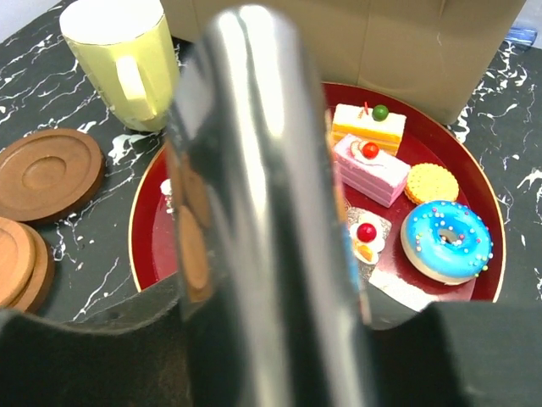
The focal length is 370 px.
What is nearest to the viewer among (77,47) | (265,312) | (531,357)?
(531,357)

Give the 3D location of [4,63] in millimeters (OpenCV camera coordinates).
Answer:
(-328, -173, 465)

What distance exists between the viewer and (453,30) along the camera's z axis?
285 mm

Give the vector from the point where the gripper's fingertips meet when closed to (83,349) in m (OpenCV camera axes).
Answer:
(-0.022, -0.001, -0.104)

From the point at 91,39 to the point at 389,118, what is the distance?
0.844 ft

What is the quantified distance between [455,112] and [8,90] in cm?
49.2

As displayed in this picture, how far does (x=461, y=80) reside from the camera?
1.038 feet

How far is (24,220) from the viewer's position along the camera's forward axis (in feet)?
1.068

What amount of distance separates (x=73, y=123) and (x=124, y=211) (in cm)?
13.9

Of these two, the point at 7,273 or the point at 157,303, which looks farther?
the point at 7,273

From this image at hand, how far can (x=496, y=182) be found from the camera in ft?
1.101

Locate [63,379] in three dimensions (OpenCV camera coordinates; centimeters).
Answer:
(-2.4, 2.0, 4.3)

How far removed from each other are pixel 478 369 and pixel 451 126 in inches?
15.68

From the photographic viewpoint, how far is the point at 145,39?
0.298 m

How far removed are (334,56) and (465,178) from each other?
0.173 m

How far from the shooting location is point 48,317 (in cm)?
29.0

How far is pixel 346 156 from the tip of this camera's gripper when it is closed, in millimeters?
185

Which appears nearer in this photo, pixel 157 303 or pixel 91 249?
pixel 157 303

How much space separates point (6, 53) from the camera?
0.475 meters

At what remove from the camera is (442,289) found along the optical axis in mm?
276

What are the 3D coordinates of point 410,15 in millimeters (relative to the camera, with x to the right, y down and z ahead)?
(114, -153, 293)

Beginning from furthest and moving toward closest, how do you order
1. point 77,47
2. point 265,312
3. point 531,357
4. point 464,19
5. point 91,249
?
point 91,249, point 77,47, point 464,19, point 265,312, point 531,357

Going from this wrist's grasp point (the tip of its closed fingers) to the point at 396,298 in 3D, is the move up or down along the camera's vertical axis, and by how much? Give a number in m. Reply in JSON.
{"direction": "down", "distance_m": 0.053}

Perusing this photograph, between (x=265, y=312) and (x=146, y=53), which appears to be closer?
(x=265, y=312)

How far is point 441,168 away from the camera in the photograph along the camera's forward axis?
12.94 inches

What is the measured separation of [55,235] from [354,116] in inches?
11.30

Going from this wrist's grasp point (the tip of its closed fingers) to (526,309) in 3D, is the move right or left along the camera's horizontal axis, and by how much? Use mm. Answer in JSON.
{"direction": "right", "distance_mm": 24}
